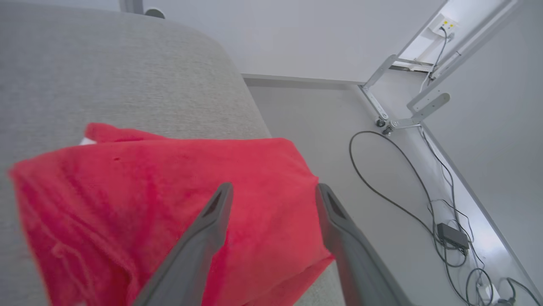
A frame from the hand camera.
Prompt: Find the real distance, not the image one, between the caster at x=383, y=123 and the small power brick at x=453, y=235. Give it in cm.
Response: About 40.0 centimeters.

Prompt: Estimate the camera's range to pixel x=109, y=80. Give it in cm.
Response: 20.9 centimeters, roughly.

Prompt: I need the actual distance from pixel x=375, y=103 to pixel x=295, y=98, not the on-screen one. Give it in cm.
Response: About 29.8 centimeters apart.

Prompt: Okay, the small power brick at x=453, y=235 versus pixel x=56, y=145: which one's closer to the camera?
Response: Pixel x=56, y=145 is closest.

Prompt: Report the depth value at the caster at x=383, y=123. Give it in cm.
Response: That's 73.3 centimeters.

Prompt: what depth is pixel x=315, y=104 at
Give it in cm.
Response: It's about 70.0 centimeters away.

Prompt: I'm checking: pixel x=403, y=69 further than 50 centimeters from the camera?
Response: Yes.

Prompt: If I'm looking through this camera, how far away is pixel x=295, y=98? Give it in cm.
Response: Approximately 72.3 centimeters.

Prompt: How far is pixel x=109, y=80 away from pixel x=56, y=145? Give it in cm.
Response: I get 8.7 centimeters.

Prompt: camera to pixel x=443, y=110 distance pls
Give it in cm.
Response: It's roughly 69.9 centimeters from the lens.

